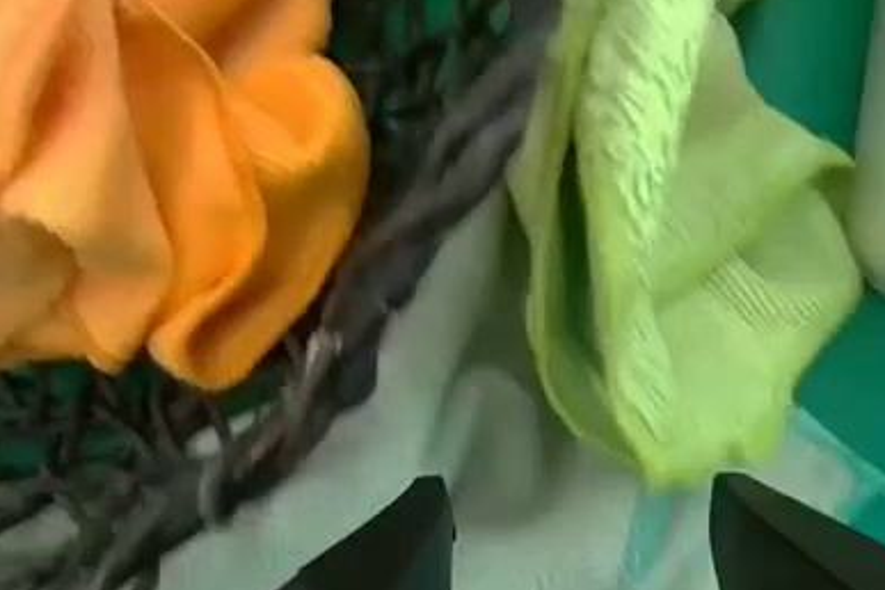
Pushing it toward the image centre, which direction does the light green towel @ 678,257 go: left or right?
left

Splitting the photo down the middle, which half would be wrong to throw away if the part of the light green towel @ 678,257 is needed, left or right?
right

